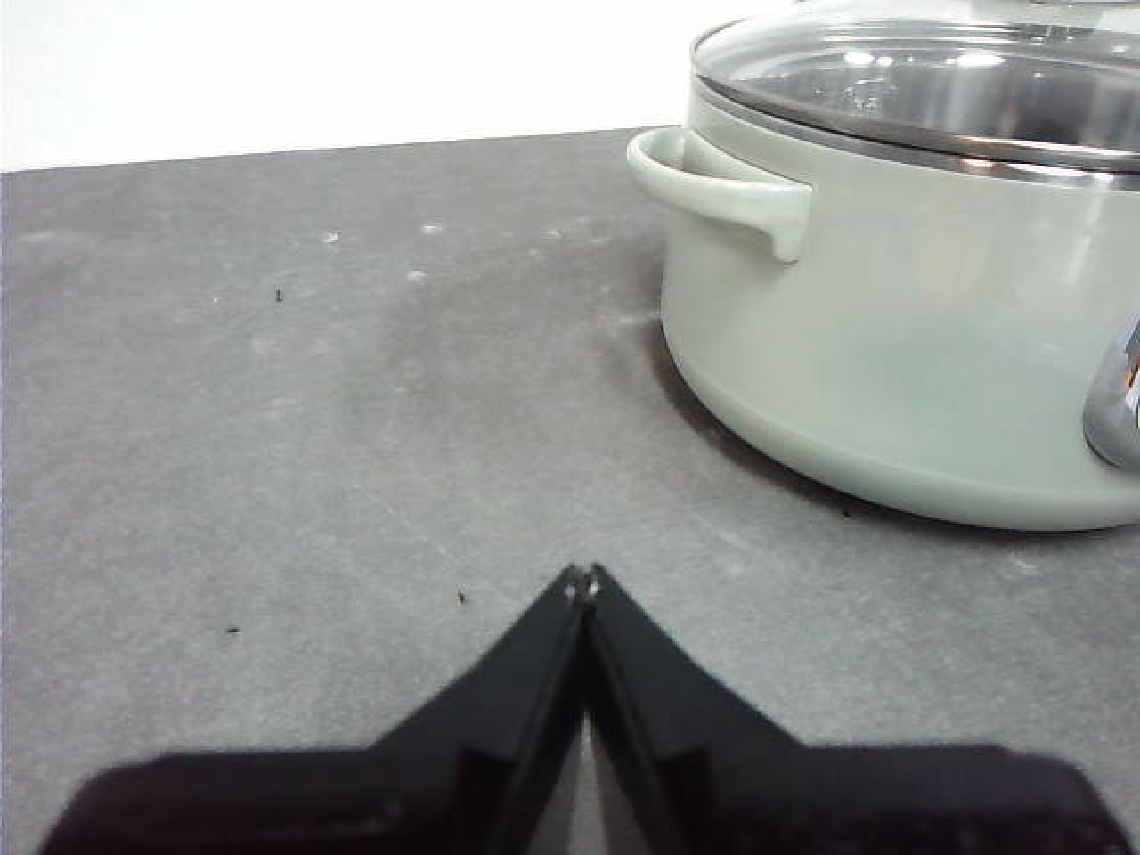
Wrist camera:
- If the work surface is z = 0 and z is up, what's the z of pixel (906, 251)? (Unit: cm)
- about 10.9 cm
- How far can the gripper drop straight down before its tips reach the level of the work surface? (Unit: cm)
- about 10.4 cm
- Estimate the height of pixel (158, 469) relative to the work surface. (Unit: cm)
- about 0.0 cm
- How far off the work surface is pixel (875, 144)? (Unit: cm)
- about 13.6 cm
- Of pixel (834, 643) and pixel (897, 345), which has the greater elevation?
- pixel (897, 345)
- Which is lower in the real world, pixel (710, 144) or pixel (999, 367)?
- pixel (999, 367)
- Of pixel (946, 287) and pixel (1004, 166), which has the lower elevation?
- pixel (946, 287)
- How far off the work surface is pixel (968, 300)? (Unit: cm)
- about 9.9 cm
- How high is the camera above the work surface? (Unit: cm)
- about 20.3 cm
